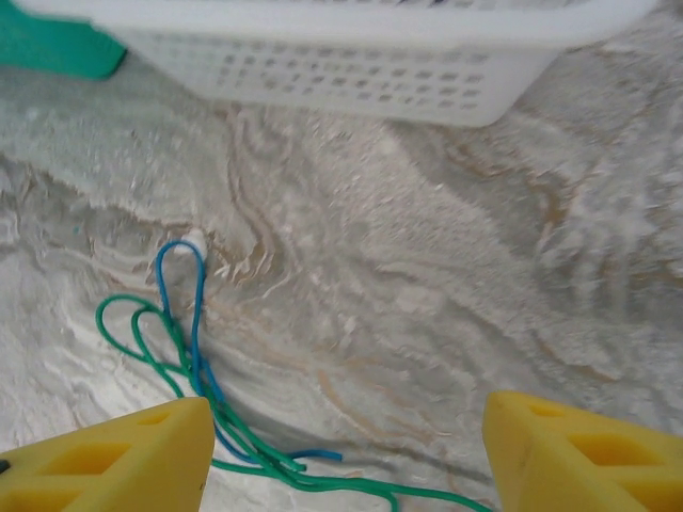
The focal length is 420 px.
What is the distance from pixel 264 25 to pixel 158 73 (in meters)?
0.186

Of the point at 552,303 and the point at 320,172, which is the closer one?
the point at 552,303

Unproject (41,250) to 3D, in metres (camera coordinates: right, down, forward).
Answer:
(-0.189, -0.004, 0.258)

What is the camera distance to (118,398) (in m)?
0.218

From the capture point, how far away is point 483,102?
0.197 metres

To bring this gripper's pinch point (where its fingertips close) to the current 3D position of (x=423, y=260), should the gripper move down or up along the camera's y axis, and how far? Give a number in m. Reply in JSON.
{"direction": "up", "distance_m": 0.033}

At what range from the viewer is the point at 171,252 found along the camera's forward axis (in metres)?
0.242

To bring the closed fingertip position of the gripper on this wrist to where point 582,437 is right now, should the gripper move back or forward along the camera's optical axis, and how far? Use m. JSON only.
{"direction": "back", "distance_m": 0.023}

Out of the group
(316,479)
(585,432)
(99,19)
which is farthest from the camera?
(316,479)

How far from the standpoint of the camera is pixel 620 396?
0.180 m

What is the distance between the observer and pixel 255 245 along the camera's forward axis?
0.769ft

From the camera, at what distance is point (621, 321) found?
19.0cm

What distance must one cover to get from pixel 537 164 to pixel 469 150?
37 millimetres

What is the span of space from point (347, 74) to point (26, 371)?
0.237 metres

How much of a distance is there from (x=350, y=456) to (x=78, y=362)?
15.8 cm

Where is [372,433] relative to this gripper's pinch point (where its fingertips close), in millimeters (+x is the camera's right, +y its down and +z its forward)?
(13, 47, 99)

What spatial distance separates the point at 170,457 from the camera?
74 millimetres

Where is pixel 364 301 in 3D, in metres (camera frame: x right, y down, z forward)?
(0.011, 0.023, 0.213)

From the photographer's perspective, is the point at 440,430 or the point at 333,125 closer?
the point at 440,430

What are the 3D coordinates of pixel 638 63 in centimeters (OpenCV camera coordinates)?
(16.7, -10.9, 23.2)

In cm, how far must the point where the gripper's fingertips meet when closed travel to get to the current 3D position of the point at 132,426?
4.4

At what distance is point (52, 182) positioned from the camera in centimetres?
27.5

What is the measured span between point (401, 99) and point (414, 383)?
5.48 inches

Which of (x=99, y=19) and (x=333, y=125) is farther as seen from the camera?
(x=333, y=125)

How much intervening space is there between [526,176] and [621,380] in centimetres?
10.8

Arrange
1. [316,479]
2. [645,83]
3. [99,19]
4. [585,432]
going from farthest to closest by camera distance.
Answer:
[645,83], [316,479], [99,19], [585,432]

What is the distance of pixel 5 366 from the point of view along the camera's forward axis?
0.235m
